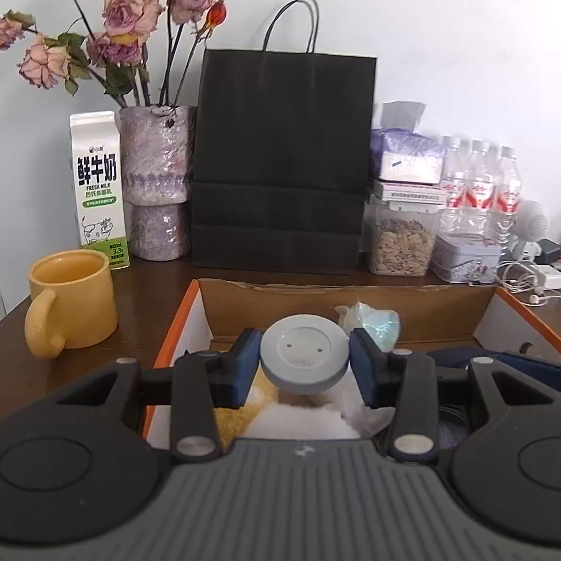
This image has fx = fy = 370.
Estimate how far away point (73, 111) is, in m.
0.569
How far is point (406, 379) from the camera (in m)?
0.086
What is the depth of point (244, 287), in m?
0.354
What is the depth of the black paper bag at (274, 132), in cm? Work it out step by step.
Physical size ≈ 24.6 cm
Endpoints: (196, 126), (368, 140)
Size in the image = √((368 − 196)² + (140 − 126)²) = 173 px
Distance = focal length × physical size ÷ size in the image = 370 × 24.6 ÷ 173 = 52.6 cm
